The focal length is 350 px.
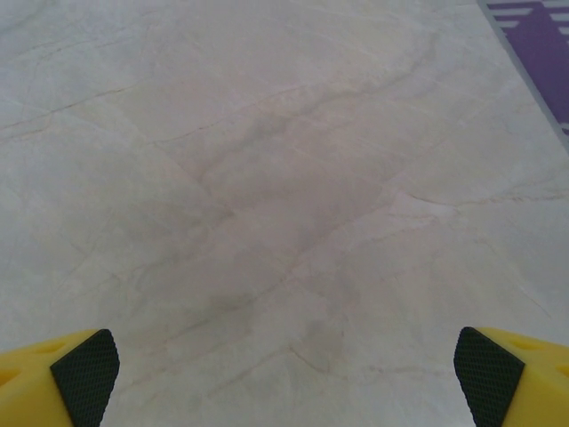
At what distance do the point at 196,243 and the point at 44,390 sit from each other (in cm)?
9.2

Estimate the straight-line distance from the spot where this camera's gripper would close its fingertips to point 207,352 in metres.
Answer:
0.064

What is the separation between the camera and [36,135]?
0.514 ft

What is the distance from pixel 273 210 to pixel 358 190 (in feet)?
0.149

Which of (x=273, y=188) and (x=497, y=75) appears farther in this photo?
(x=497, y=75)

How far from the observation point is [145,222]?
0.154 metres

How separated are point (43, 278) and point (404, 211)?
167mm

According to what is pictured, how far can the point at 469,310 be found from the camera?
0.169 meters

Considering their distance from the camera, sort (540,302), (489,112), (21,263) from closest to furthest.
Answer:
(21,263) → (540,302) → (489,112)

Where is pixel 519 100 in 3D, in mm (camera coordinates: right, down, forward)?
(147, -70, 213)

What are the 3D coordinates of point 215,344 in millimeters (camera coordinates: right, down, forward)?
(-27, 54, 146)

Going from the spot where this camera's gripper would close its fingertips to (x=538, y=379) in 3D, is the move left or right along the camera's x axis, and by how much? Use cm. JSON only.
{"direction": "right", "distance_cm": 4.6}

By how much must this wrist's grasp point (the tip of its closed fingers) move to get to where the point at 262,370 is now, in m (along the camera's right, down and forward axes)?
(-0.009, 0.030, 0.053)

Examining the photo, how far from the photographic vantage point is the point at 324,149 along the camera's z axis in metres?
0.180

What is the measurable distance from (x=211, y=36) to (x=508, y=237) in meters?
0.192

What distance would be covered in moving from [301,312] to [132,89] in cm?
13.5

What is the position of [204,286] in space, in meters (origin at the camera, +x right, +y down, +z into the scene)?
(-0.033, 0.031, 0.151)

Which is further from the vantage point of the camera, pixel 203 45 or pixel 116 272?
pixel 203 45

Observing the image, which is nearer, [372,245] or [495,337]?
[495,337]

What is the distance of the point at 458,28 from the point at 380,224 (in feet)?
0.482

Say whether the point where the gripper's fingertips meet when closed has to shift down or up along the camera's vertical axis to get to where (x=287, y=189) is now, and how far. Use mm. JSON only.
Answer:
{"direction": "up", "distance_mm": 47}

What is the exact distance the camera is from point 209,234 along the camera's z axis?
0.518 feet

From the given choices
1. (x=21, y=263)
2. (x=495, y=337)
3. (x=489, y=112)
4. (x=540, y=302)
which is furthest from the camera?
(x=489, y=112)

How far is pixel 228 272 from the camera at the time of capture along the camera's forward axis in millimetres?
155

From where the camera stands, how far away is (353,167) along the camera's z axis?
0.180 m

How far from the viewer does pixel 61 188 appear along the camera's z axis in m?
0.152

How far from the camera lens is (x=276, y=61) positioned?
19.0 cm
